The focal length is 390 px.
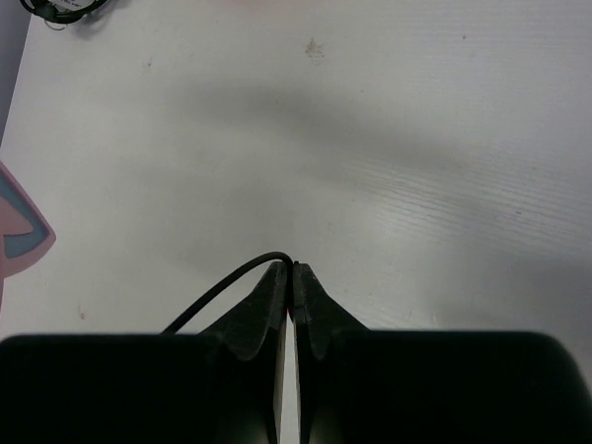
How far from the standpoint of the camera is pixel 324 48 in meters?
0.289

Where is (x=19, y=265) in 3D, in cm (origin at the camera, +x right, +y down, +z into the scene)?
(-10.0, 1.6, 13.7)

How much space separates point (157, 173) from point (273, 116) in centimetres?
13.7

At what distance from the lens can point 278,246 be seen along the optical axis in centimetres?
29.5

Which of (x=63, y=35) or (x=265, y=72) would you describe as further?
(x=63, y=35)

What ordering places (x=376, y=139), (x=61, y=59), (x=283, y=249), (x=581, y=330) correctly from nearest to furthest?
(x=581, y=330)
(x=376, y=139)
(x=283, y=249)
(x=61, y=59)

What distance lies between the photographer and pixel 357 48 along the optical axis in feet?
0.904

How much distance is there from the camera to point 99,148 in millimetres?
424

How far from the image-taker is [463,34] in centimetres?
24.0

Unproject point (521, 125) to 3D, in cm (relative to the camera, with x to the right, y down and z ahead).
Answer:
(12.8, -5.5, 22.0)

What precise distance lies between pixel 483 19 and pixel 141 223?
32.6cm

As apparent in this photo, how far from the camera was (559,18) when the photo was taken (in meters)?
0.215

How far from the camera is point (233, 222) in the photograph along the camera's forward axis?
31.9cm

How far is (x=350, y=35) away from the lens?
0.916ft

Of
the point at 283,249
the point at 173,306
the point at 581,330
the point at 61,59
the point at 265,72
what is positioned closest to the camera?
the point at 581,330

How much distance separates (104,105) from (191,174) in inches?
6.66

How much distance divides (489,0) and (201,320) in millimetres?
309

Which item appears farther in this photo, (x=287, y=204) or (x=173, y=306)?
(x=173, y=306)

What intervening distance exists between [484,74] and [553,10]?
0.151 feet

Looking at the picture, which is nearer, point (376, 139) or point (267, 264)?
point (376, 139)

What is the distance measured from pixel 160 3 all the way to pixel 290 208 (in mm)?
273

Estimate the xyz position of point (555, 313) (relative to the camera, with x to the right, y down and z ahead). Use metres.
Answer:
(0.137, 0.048, 0.205)

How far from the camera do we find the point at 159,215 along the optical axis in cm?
36.5
